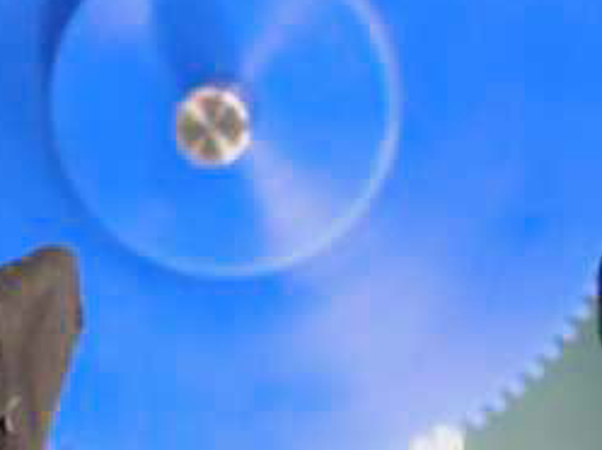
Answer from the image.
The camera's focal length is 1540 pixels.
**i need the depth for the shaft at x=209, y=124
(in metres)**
Approximately 0.256 metres.

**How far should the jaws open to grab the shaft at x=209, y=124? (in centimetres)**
I'd estimate 1.2 centimetres.

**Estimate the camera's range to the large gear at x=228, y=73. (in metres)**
The depth is 0.270 metres.

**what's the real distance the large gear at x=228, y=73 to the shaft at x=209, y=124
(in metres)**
approx 0.017 metres

